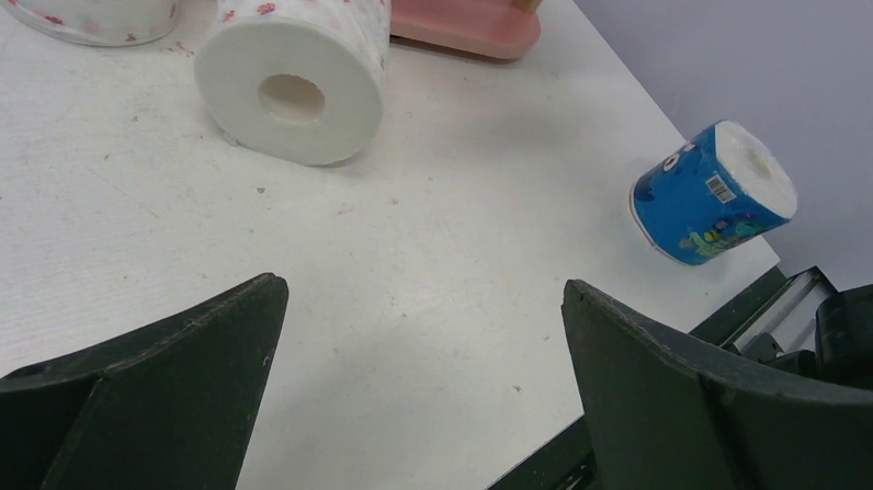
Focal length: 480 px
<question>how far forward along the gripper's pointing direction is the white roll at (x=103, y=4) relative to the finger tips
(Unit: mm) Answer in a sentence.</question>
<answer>In the gripper's forward direction, the gap from the tips to the white roll at (x=103, y=4) measures 203 mm.</answer>
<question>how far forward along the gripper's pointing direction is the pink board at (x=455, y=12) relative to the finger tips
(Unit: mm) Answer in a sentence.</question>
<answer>In the gripper's forward direction, the gap from the tips to the pink board at (x=455, y=12) measures 395 mm.</answer>
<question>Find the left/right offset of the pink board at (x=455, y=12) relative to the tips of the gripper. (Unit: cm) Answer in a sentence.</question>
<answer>To line the gripper up with the pink board at (x=455, y=12), it needs to move 1.8 cm right.</answer>
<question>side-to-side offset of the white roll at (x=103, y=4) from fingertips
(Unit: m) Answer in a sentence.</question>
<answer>Measured left/right from the fingertips, the white roll at (x=103, y=4) sits 0.200 m left.</answer>
